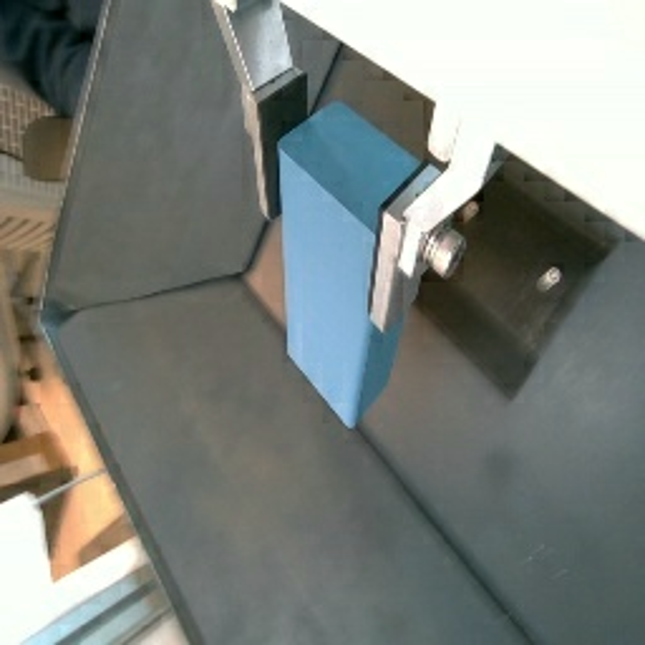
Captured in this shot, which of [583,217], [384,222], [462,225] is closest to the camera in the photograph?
[384,222]

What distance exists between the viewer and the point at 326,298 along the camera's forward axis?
0.509 ft

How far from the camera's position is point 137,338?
1.509ft

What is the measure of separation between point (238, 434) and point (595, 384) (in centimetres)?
31.8

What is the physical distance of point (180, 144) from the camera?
0.425 m

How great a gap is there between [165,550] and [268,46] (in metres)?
0.351

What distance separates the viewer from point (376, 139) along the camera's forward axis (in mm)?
137

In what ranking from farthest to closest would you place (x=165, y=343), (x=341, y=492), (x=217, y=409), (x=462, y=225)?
(x=165, y=343) → (x=217, y=409) → (x=341, y=492) → (x=462, y=225)

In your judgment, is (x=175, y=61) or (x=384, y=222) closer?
(x=384, y=222)

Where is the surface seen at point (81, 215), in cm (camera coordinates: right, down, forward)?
(-26.5, -9.1, 44.3)

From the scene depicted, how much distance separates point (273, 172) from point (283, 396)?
0.968 ft

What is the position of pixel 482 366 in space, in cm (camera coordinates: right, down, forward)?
(13.2, 2.6, 31.0)

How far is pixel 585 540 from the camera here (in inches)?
12.07

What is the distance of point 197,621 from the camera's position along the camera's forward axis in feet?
1.112

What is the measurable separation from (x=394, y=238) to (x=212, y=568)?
33.0 centimetres

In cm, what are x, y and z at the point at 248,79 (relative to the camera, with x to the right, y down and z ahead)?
(-2.2, -5.9, 12.6)

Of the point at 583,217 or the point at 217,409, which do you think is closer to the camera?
the point at 583,217

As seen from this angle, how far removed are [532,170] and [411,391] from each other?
0.178 m

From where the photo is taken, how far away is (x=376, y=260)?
0.384 ft

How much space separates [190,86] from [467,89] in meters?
0.400

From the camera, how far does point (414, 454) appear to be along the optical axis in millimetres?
380

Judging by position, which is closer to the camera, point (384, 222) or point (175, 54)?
point (384, 222)

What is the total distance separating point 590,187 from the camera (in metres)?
0.063
